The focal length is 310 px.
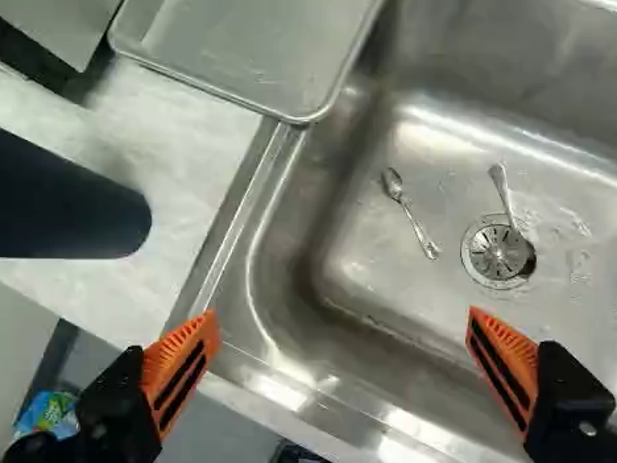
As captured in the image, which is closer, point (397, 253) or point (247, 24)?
point (247, 24)

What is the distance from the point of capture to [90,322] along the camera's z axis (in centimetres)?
31.0

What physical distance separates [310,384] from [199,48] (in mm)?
335

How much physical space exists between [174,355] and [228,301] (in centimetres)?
15.0

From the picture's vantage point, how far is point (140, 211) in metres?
0.300

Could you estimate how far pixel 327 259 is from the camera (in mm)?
475

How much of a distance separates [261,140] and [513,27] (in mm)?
293

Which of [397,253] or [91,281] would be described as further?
[397,253]

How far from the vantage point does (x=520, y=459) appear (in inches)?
8.78

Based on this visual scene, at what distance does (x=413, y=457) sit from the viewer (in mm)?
236

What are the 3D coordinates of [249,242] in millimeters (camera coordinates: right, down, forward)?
(-52, 10, 295)

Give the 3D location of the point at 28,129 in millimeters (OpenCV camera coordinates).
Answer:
(-292, -106, 360)

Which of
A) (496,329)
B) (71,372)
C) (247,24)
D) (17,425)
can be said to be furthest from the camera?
(71,372)

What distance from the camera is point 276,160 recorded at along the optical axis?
301 mm

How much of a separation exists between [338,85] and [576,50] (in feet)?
0.881

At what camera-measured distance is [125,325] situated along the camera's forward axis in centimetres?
30.2

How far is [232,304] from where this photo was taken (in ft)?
0.949
